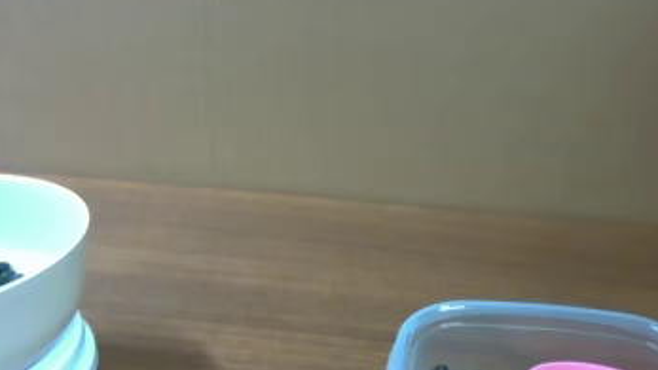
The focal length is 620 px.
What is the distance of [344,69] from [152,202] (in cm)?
22.5

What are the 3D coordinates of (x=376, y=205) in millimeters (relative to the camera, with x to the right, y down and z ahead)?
(50, 22, 622)

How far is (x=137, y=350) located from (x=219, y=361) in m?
0.054

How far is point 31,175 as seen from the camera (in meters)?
0.688

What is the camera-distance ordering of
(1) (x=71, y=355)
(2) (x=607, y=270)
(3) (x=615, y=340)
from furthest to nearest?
(2) (x=607, y=270) → (1) (x=71, y=355) → (3) (x=615, y=340)

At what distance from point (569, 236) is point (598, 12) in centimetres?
20.7

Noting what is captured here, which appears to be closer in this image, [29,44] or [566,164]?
[566,164]

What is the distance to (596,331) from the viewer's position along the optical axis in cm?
31.2

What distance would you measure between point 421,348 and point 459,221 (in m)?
0.295

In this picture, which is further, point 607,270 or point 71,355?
point 607,270

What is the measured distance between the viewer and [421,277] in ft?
1.617

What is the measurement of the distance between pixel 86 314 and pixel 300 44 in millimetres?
301

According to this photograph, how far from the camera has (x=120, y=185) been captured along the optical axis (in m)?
0.661

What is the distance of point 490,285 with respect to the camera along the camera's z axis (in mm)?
483

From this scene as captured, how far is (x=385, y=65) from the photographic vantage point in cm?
58.7

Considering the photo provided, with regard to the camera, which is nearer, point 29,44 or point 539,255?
point 539,255

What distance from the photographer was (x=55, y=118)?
0.667 meters

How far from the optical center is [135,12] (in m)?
0.611

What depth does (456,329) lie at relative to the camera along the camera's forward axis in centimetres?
32.3

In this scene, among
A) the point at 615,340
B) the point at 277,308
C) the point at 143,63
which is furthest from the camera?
the point at 143,63

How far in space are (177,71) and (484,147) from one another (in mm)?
307

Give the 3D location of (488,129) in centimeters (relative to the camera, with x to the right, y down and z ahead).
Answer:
(15.7, -5.4, 59.3)

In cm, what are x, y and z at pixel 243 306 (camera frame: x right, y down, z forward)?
(-6.0, 8.9, 45.5)
